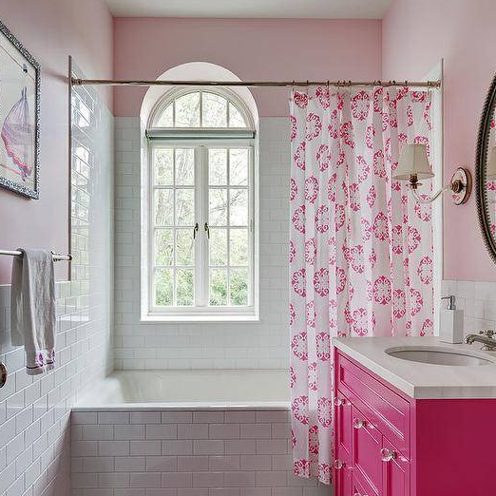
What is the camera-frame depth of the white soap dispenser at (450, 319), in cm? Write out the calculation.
Opposite edges: (452, 295), (452, 343)
Physical size parallel to the image plane ≈ 19.5 cm
Apparent size = 343 − 295 = 48 px
Focal length ≈ 510 px
Depth = focal length × physical size ÷ apparent size = 510 × 19.5 ÷ 48 = 207.2 cm
